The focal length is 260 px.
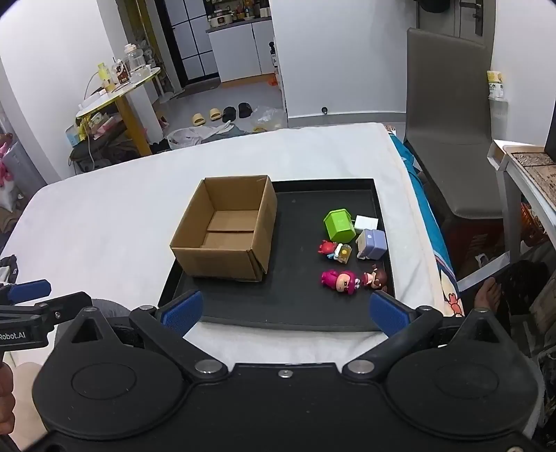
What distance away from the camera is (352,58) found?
132.6cm

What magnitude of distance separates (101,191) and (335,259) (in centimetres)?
87.7

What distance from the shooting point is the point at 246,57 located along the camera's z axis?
2266 mm

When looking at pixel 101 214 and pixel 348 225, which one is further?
pixel 101 214

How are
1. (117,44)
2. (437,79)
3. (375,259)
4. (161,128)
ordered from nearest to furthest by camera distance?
(375,259) < (437,79) < (117,44) < (161,128)

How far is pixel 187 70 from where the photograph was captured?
8.956 feet

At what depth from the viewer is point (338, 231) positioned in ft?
1.523

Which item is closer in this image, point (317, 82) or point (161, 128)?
point (317, 82)

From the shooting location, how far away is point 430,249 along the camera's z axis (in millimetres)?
449

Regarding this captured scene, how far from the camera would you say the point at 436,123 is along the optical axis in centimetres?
75.3

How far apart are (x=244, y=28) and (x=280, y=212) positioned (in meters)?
2.480

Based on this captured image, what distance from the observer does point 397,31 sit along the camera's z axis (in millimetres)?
1134

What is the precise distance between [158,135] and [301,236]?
6.261 feet

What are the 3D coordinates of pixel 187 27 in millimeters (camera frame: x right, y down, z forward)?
(-1196, -2451, 2257)

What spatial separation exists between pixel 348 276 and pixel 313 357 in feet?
0.471

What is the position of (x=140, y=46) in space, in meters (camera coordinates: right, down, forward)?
(-1.733, -2.180, 2.130)

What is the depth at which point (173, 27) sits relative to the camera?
223.1 cm

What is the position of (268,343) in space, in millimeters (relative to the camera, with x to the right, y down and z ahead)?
(-29, 184, 395)

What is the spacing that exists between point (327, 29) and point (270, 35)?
1.242m

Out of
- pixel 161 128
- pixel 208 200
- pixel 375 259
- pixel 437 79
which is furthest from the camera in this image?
pixel 161 128

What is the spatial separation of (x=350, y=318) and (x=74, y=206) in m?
1.047

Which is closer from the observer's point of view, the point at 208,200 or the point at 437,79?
the point at 208,200

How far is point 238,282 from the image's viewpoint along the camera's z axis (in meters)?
0.472
